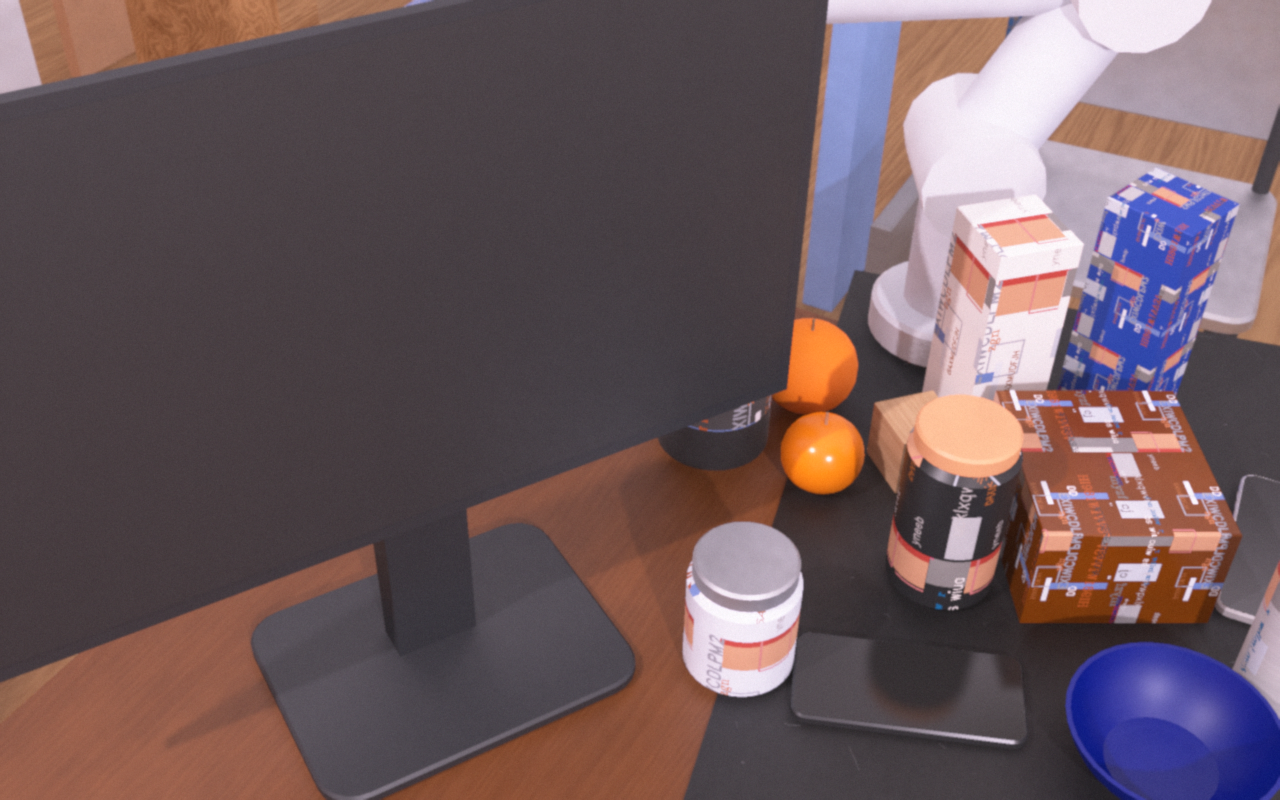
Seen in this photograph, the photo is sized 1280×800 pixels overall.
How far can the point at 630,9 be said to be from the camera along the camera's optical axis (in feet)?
2.40

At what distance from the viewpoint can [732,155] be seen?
826 mm

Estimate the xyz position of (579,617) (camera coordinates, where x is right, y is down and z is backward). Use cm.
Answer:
(-4.1, 14.8, -97.1)

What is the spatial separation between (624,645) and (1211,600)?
40.0cm

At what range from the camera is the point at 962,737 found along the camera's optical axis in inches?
35.52

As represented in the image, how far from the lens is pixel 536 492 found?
42.53 inches

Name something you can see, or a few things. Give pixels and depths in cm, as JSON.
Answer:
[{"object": "jar", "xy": [742, 609], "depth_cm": 87.7}, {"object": "monitor", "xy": [385, 338], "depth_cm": 77.2}]

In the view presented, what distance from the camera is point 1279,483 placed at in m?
1.09

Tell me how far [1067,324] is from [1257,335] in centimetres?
177.7

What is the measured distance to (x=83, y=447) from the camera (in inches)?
28.06

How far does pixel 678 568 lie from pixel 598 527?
71 mm

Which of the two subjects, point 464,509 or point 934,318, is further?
point 934,318

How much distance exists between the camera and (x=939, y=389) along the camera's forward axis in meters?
1.12

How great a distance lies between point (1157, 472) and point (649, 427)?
354 mm

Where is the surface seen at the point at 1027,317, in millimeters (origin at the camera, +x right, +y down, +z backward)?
(280, -60, -1033)

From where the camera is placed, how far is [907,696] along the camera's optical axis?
0.92 m

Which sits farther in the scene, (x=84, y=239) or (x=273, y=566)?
(x=273, y=566)

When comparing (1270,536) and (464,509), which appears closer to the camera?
(464,509)
